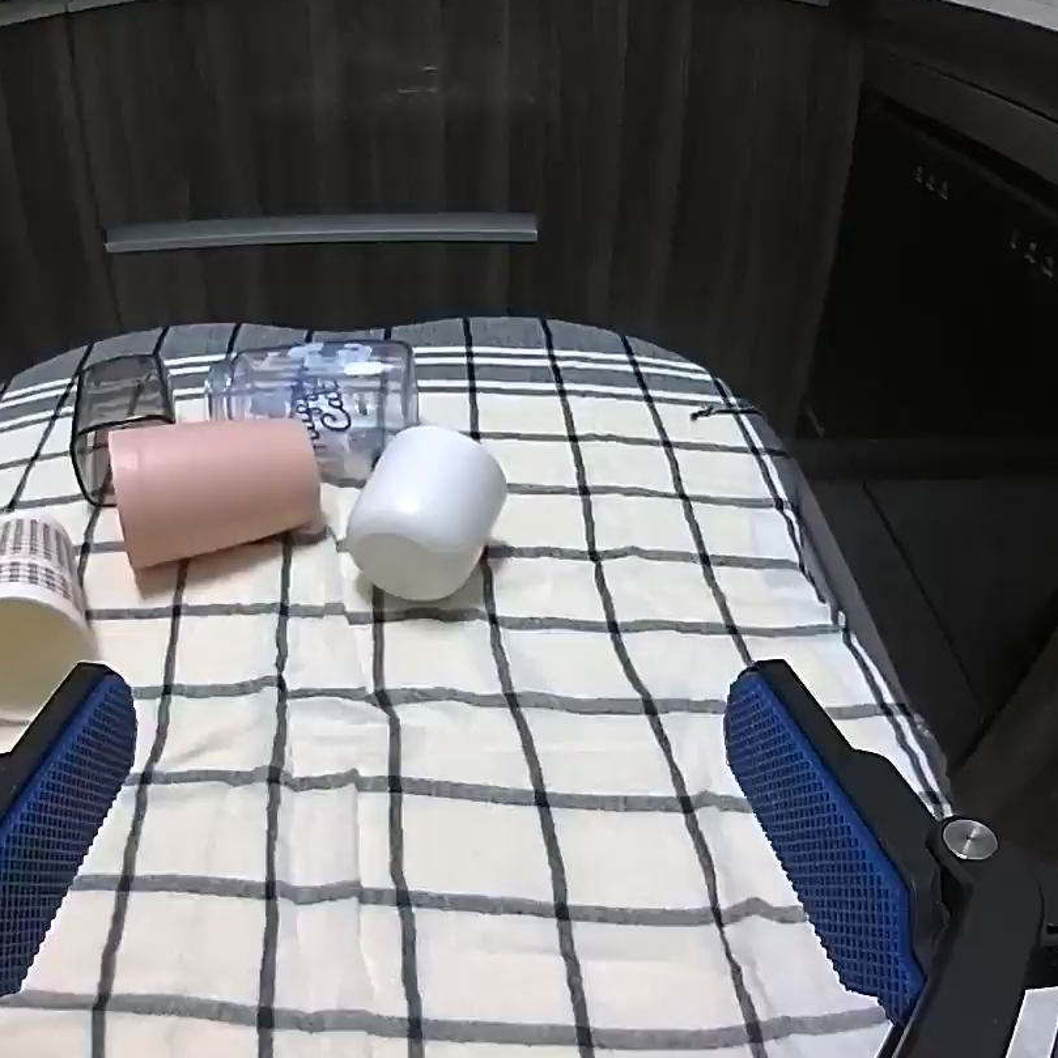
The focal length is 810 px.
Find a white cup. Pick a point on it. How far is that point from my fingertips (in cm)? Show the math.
Where the fingertips would meet: pixel (436, 674), depth ≈ 12.9 cm
White cup: pixel (428, 510), depth ≈ 36.4 cm
Forward = object depth − fingertip depth = 36.4 − 12.9 = 23.5 cm
Right of the fingertips ≈ -0.2 cm
Down from the fingertips ≈ -1.0 cm
Straight-line distance = √(forward² + right² + down²) = √(23.5² + (-0.2)² + (-1.0)²) = 23.5 cm
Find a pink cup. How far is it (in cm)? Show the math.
Pixel: (203, 487)
Edge pixels: (117, 504), (314, 455)
Apparent span = √((314 − 117)² + (504 − 455)²) = 203 px
Actual span ≈ 10.3 cm
Distance from the camera = focal length × actual span ÷ apparent span = 810 × 10.3 ÷ 203 = 41.1 cm
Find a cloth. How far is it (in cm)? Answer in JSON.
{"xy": [428, 935], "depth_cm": 25.0}
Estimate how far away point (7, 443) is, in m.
0.511
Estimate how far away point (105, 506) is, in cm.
45.4
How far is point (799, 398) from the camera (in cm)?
109.9
